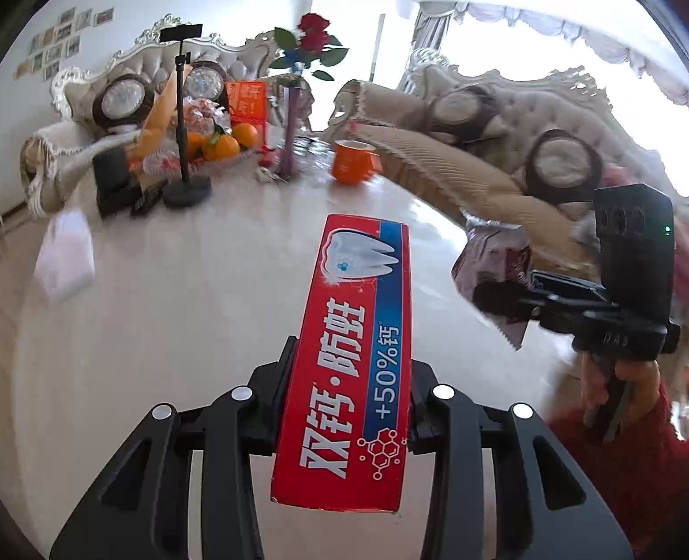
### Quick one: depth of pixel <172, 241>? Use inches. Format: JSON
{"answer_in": 13.0}

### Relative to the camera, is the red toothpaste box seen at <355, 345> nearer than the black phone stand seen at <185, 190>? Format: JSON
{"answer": true}

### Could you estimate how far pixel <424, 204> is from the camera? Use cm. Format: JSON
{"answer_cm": 52.2}

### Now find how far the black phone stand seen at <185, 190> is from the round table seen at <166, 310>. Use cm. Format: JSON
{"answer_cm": 27.3}

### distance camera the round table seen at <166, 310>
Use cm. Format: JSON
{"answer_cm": 24.2}

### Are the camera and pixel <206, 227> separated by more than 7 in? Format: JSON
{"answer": true}

